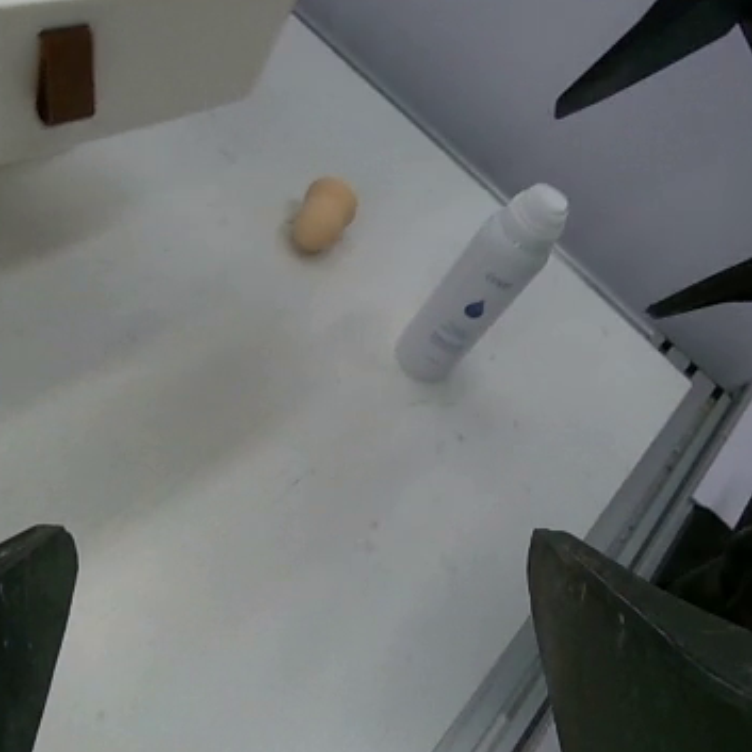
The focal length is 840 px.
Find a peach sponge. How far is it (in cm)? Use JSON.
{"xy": [324, 211], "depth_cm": 56.5}
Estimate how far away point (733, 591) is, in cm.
46.4
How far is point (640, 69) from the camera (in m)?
0.30
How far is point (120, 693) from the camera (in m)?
0.39
